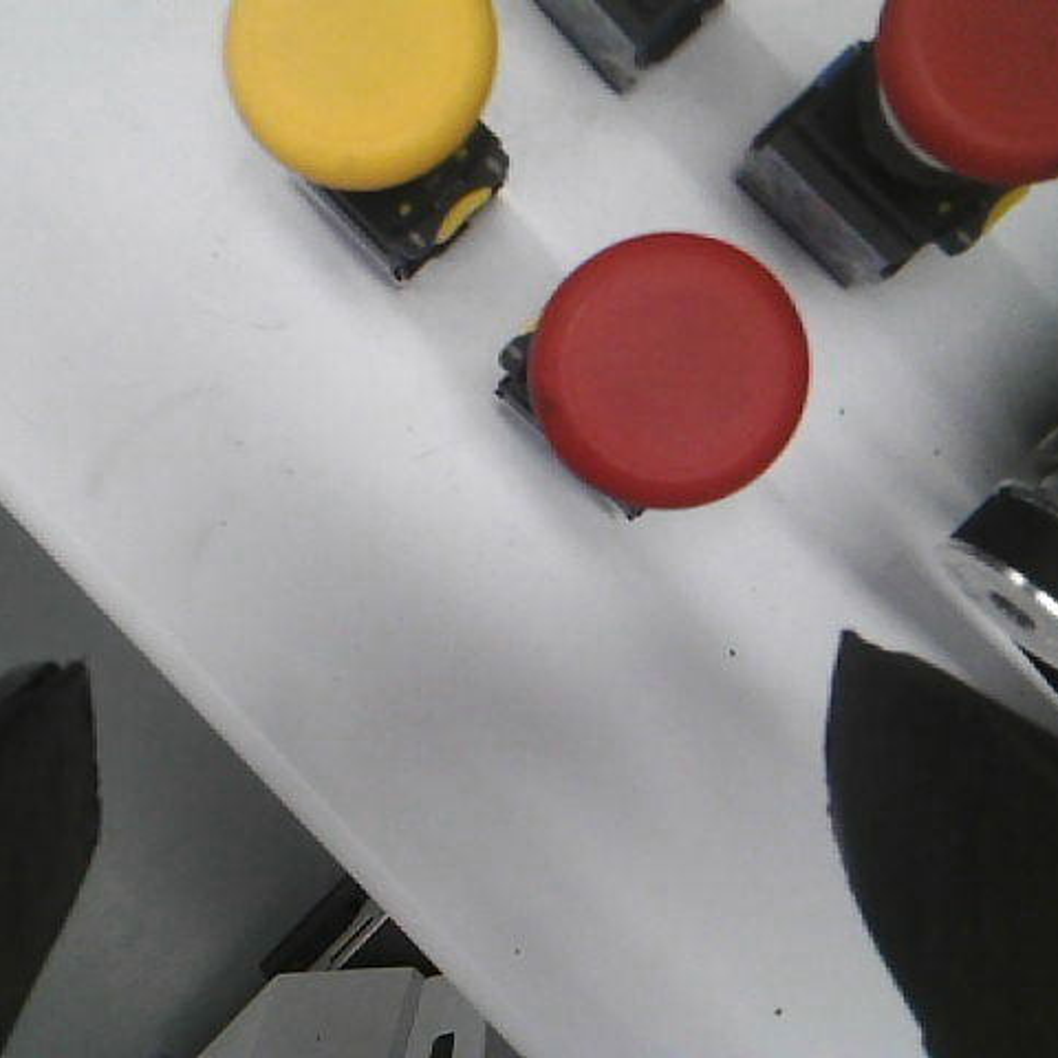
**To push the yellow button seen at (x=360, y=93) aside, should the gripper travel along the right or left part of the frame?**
left

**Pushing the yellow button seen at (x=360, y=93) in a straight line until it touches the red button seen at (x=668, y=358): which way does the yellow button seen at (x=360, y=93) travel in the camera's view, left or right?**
right

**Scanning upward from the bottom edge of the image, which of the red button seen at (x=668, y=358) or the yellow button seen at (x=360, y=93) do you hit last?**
the yellow button

